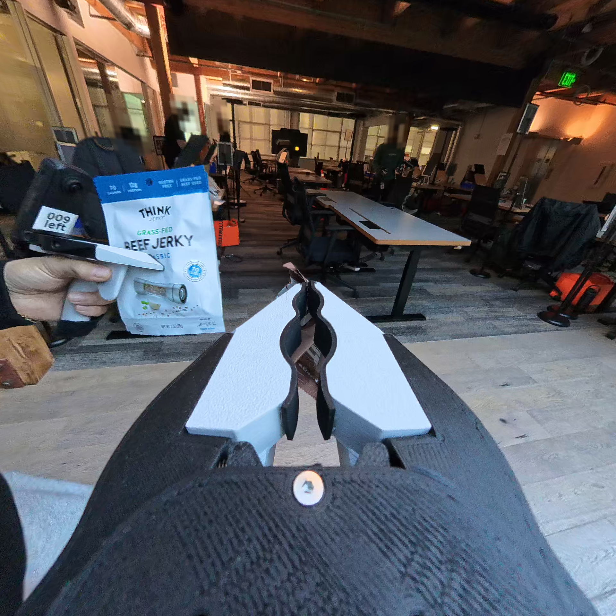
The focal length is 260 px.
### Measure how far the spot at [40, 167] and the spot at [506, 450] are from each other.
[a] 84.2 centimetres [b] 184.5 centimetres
b

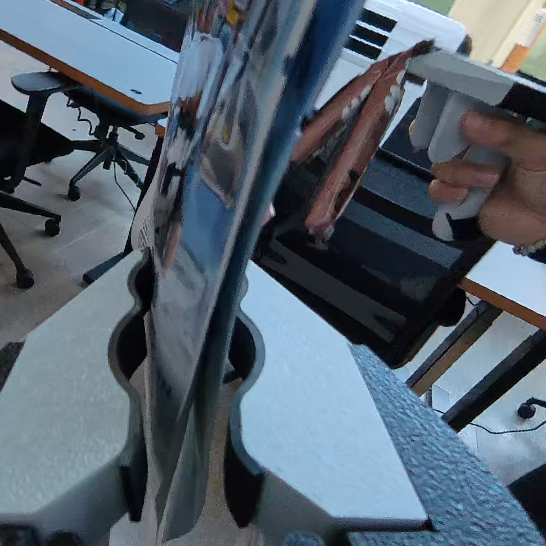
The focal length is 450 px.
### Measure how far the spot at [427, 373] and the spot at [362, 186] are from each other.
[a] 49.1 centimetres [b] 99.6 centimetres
b

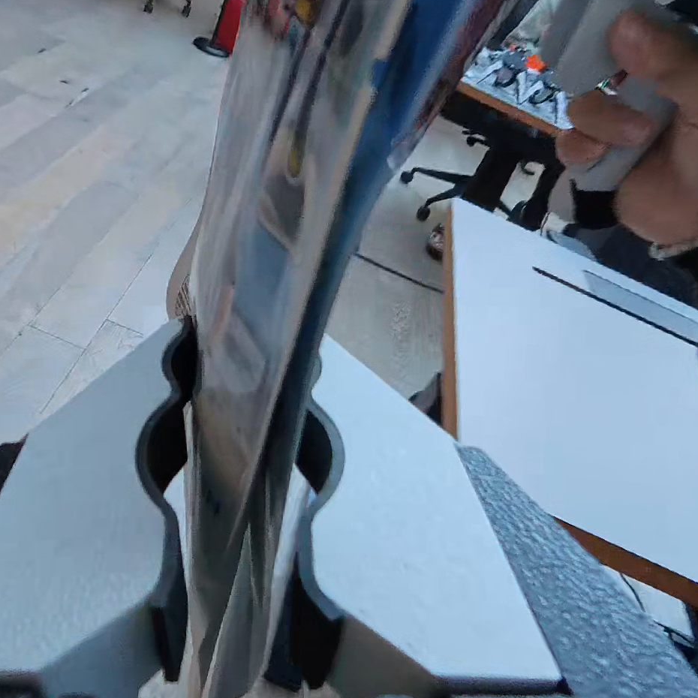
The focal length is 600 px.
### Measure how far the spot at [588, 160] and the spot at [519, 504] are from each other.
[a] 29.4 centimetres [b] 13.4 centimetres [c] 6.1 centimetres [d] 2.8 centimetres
a

